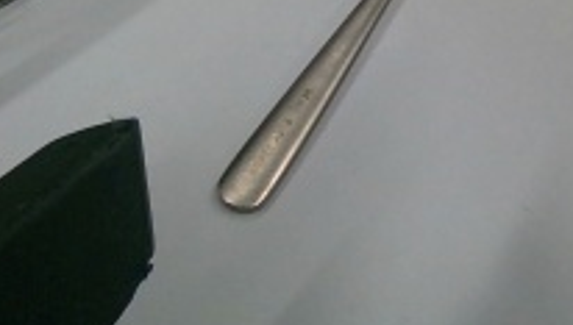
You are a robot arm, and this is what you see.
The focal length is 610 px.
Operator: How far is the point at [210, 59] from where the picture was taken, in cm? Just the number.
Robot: 18.0
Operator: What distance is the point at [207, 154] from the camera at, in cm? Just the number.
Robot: 16.2
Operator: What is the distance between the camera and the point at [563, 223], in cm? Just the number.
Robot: 14.9
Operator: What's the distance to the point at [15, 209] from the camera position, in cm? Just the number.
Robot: 6.8
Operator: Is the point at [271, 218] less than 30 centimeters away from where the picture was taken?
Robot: yes
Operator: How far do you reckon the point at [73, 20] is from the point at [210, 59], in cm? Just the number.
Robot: 4.3
